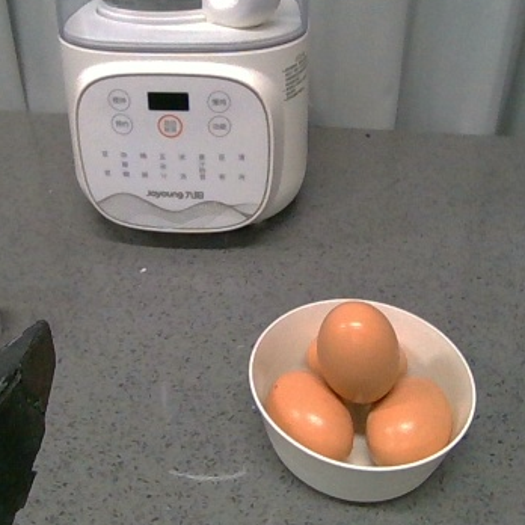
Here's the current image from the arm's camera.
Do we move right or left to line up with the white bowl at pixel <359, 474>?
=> Right
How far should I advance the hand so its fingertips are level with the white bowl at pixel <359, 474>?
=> 10.3 cm
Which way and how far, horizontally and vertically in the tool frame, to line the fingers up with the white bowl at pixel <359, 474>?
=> Right 4.8 cm and down 18.0 cm
